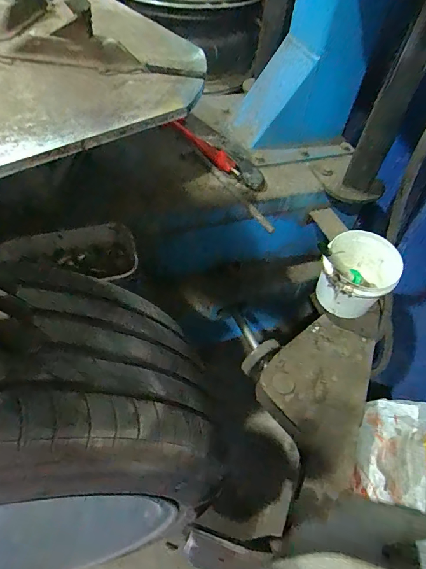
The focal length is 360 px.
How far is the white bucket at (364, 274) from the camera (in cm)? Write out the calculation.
Opposite edges: (355, 230), (355, 318)
Real size ≈ 16.0 cm
Size in the image = 318 − 230 = 88 px
Distance from the camera = focal length × real size / size in the image = 360 × 16.0 / 88 = 65.5 cm
